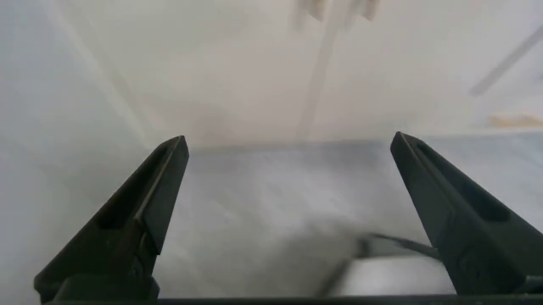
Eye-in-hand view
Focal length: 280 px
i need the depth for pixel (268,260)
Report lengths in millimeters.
782 millimeters
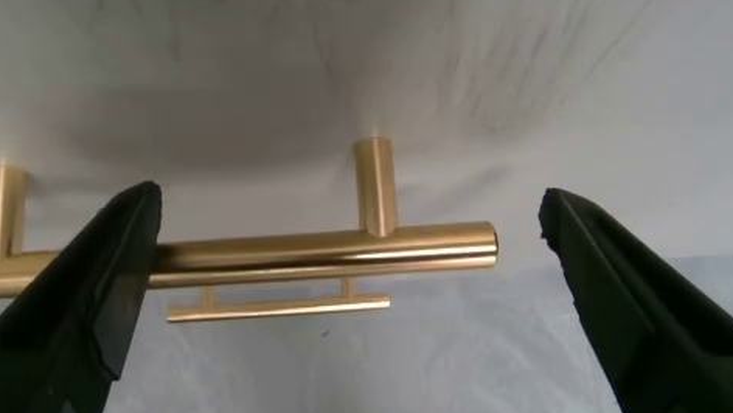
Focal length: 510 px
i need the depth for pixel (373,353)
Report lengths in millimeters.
490 millimeters
